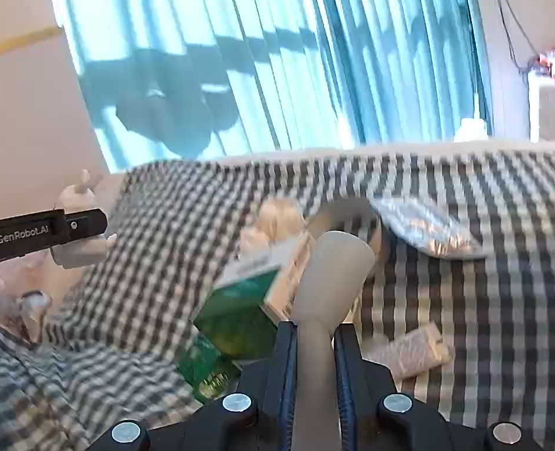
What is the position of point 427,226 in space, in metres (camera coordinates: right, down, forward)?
(0.116, 0.000, 0.264)

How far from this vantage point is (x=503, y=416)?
18.3 centimetres

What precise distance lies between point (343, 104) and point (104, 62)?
157.3 centimetres

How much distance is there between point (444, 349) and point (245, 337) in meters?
0.144

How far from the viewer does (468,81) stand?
1.714 m

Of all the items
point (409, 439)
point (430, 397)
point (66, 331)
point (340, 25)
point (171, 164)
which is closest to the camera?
point (409, 439)

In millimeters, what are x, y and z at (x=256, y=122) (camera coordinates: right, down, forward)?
(-88, -409, 1402)

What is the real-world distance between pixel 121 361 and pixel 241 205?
0.809 feet

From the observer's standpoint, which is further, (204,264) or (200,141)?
(200,141)

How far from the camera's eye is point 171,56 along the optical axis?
1.038m

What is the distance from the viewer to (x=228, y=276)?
0.282 m

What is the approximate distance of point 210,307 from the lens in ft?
0.867

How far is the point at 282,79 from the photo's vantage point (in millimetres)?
1679

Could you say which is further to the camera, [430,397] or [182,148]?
[182,148]

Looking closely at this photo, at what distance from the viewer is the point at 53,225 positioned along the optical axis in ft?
0.587

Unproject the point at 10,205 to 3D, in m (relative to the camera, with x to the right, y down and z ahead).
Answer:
(-0.589, -0.049, 0.633)

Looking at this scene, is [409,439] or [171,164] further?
[171,164]

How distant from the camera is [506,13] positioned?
1361 mm

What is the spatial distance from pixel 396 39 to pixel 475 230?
195.5 centimetres

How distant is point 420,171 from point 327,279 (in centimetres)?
31.5

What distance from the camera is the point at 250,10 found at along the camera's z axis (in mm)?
1366

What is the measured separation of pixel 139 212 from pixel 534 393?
1.677ft

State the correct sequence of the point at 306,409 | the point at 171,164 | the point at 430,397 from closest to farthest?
the point at 306,409 < the point at 430,397 < the point at 171,164
